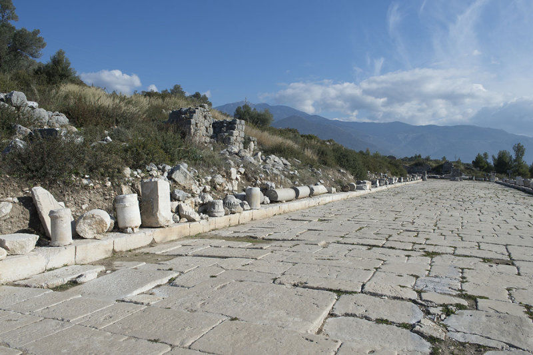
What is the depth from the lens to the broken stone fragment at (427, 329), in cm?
281.1
